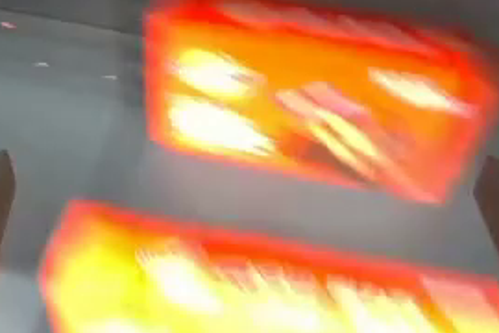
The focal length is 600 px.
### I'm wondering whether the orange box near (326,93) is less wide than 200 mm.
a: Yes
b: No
a

